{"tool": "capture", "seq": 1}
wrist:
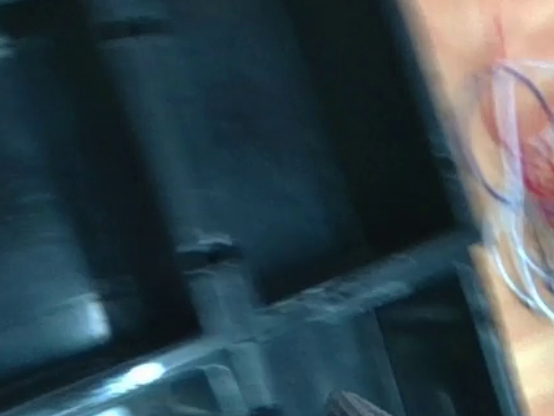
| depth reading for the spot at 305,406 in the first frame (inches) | 16 |
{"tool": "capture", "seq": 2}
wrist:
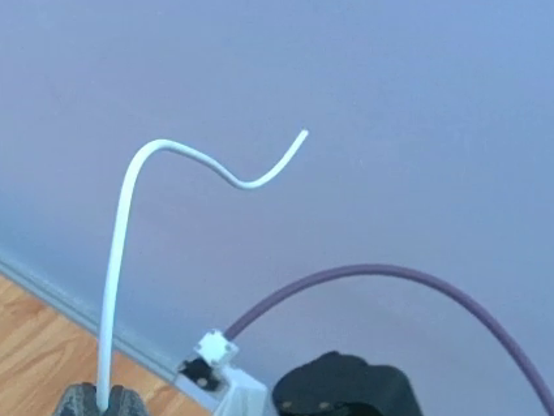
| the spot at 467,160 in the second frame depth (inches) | 28 |
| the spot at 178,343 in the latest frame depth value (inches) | 37 |
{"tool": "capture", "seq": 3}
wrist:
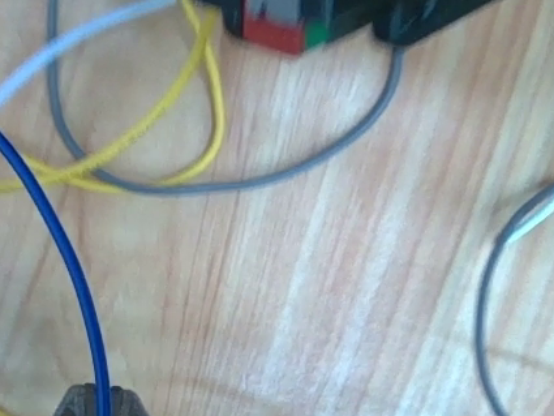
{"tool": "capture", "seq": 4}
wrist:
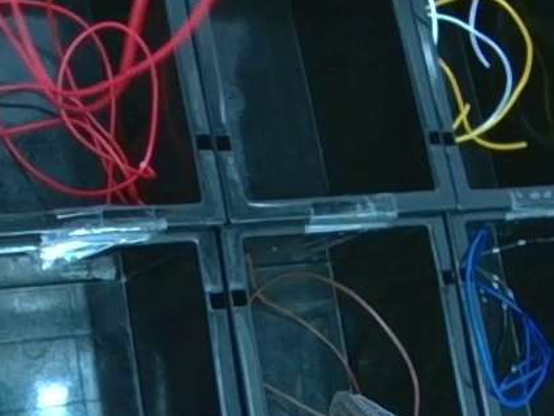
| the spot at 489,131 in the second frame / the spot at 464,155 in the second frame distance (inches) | 1 |
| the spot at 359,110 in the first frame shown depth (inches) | 16 |
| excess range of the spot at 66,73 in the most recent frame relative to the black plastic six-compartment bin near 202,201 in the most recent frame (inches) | 3 |
